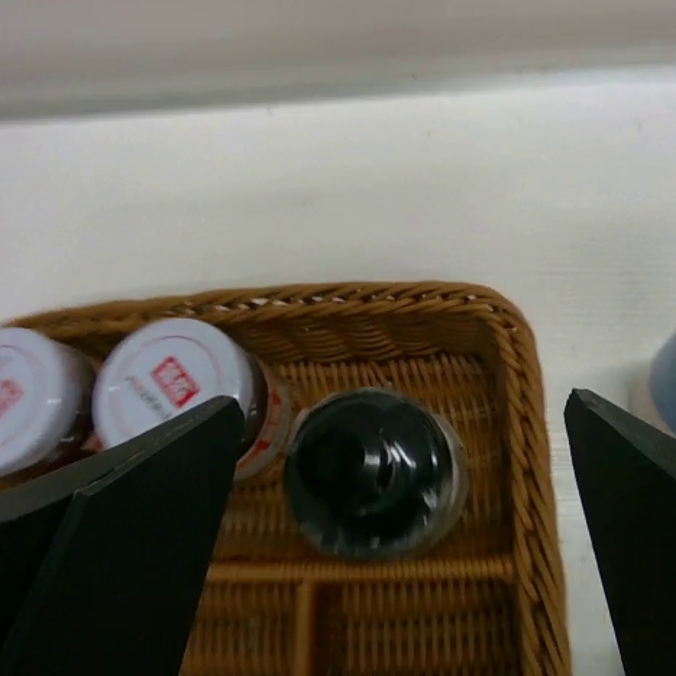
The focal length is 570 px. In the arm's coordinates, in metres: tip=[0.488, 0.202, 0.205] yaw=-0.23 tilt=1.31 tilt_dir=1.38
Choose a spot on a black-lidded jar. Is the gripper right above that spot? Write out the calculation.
Black-lidded jar: at (375, 474)
Going straight down, the gripper lands at: (420, 441)
Error right in the image ≈ -0.013 m
Error up in the image ≈ -0.011 m
Image right, in the arm's axes = (cos(yaw), sin(yaw)) = (cos(-0.23), sin(-0.23)) = (0.974, -0.228)
Image up, in the arm's axes = (-sin(yaw), cos(yaw)) = (0.228, 0.974)
Move = error right × image right + error up × image up = -0.013 × (0.974, -0.228) + (-0.011) × (0.228, 0.974) = (-0.015, -0.008) m
New position = tip + move = (0.488, 0.202) + (-0.015, -0.008) = (0.473, 0.194) m
Distance to move = √((-0.015)² + (-0.008)²) = 0.017 m
Lined up (within 0.02 m)? 0.017 < 0.02, so yes
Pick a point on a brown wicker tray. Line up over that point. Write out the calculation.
Brown wicker tray: at (478, 607)
Going straight down, the gripper lands at: (420, 441)
Error right in the image ≈ 0.010 m
Error up in the image ≈ -0.050 m
Image right, in the arm's axes = (cos(yaw), sin(yaw)) = (cos(-0.23), sin(-0.23)) = (0.974, -0.228)
Image up, in the arm's axes = (-sin(yaw), cos(yaw)) = (0.228, 0.974)
Move = error right × image right + error up × image up = 0.010 × (0.974, -0.228) + (-0.050) × (0.228, 0.974) = (-0.002, -0.051) m
New position = tip + move = (0.488, 0.202) + (-0.002, -0.051) = (0.486, 0.151) m
Distance to move = √((-0.002)² + (-0.051)²) = 0.051 m
Lined up before moving (within 0.02 m)? 0.051 ≥ 0.02, so no
